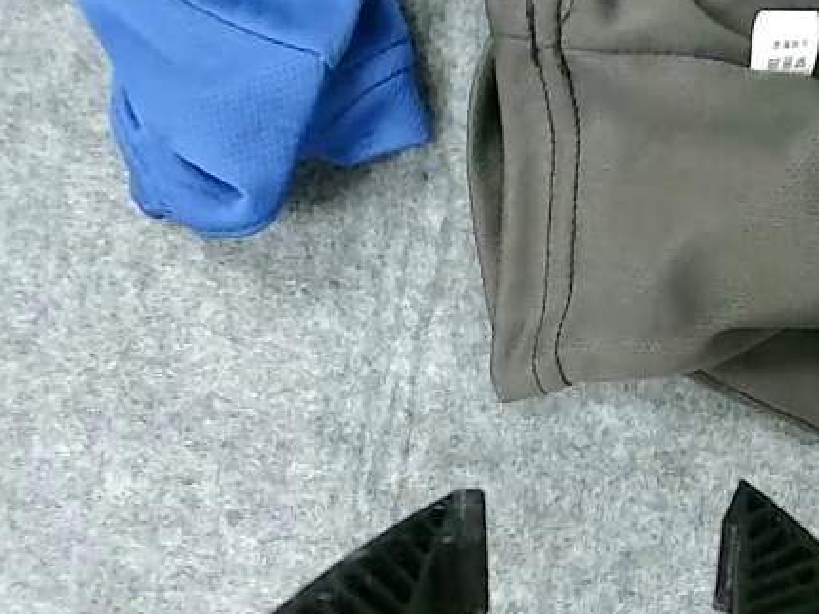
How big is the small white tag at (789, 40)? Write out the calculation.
Actual span ≈ 1.5 cm
Opposite edges: (754, 38), (818, 43)
Span in pixels = √((818 − 754)² + (43 − 38)²) = 64 px
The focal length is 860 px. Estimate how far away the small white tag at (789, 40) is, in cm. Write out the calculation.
Depth = focal length × actual span / span in pixels = 860 × 1.5 / 64 = 20.2 cm
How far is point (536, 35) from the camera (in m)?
0.209
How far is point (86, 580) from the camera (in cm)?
25.1
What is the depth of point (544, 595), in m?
0.238
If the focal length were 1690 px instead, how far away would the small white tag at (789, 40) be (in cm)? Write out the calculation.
Depth = focal length × actual span / span in pixels = 1690 × 1.5 / 64 = 39.6 cm
